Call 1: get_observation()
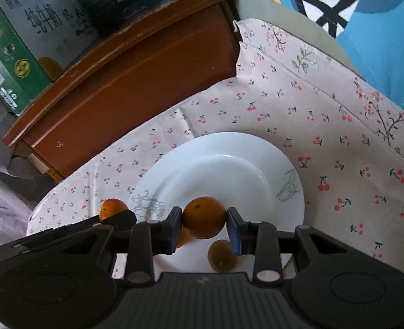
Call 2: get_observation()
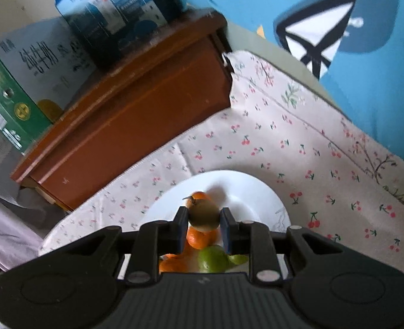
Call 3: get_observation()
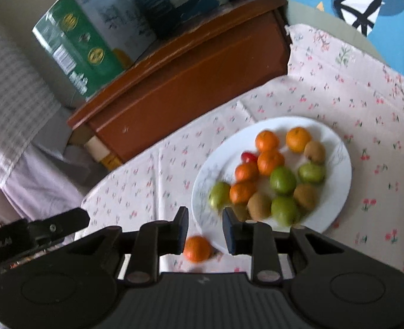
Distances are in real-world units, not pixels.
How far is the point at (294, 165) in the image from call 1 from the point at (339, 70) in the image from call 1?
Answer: 0.108 m
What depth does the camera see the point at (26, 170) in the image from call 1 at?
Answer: 0.481 m
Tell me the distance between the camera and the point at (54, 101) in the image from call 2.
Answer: 0.310 m
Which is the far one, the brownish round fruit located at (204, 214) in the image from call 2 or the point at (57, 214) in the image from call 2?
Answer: the point at (57, 214) in the image from call 2
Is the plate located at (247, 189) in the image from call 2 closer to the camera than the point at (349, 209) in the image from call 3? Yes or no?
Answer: no
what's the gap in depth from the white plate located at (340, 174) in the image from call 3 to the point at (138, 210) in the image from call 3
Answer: 0.158 m
